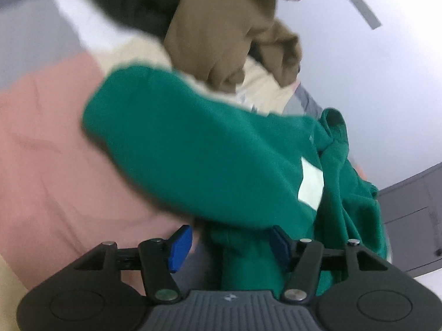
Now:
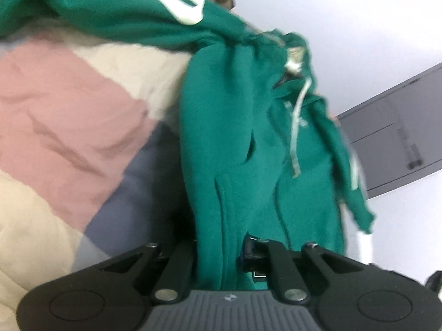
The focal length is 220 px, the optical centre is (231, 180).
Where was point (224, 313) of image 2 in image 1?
on the gripper
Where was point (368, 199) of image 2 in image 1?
hidden
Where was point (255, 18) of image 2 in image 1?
[308, 82]
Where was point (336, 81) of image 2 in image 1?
[378, 158]
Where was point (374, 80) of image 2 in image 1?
[414, 159]
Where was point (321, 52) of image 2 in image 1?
[367, 126]
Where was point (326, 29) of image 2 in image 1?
[376, 102]
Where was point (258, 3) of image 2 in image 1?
[313, 67]
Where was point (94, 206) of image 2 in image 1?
out of view
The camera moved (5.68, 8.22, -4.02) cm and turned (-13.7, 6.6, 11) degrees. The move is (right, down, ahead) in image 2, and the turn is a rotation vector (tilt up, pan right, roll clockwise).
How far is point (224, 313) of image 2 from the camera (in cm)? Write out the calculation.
In image 1: it moves with the camera, so can't triangulate
Estimated depth ≈ 5.3 cm
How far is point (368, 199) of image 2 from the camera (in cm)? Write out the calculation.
In image 1: hidden, so can't triangulate
Estimated depth ≈ 128.3 cm
